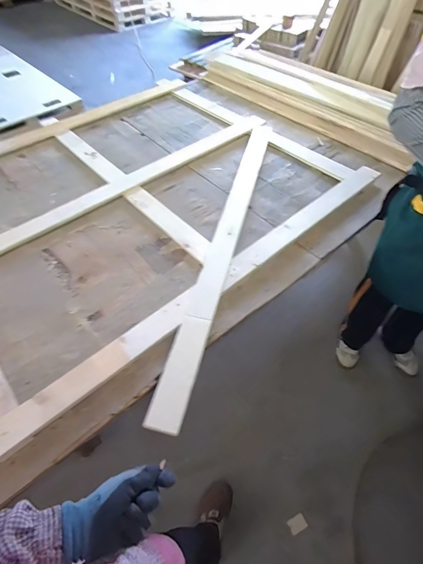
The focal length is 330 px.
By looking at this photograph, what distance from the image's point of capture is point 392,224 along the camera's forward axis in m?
0.938

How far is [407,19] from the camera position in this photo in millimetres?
1820

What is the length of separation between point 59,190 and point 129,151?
0.433 meters

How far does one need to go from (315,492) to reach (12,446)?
3.183 ft

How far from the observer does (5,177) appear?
3.992 feet

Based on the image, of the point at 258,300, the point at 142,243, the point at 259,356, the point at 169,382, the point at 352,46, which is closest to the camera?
the point at 169,382

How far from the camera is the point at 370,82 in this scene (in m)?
2.060

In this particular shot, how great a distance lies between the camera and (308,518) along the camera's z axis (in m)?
1.082

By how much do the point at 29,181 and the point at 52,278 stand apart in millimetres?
497

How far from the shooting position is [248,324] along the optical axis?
5.060ft

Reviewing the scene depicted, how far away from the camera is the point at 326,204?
107.5 cm

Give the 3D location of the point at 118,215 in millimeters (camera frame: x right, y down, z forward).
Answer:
(-314, -224, 1116)

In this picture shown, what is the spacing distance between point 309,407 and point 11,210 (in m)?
1.361

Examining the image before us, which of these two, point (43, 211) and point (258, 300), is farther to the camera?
point (43, 211)

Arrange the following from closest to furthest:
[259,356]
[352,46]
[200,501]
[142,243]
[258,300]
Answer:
1. [258,300]
2. [142,243]
3. [200,501]
4. [259,356]
5. [352,46]

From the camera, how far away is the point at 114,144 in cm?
146.8

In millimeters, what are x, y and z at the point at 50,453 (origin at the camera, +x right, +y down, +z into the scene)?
(-329, 350, 673)

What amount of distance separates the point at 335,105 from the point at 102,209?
1.073m

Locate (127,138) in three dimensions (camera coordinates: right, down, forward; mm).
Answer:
(-384, -654, 1501)

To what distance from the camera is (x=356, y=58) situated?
203.9cm

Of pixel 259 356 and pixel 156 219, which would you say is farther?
pixel 259 356

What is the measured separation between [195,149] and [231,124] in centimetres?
23.5
